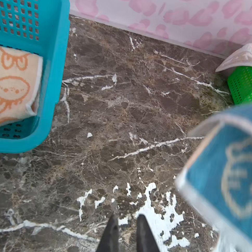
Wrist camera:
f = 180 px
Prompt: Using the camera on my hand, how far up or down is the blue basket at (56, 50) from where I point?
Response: 6.6 centimetres up

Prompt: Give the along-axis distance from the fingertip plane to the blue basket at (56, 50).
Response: 19.7 centimetres

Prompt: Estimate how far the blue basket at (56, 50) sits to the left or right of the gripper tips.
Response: 9.2 centimetres to the left

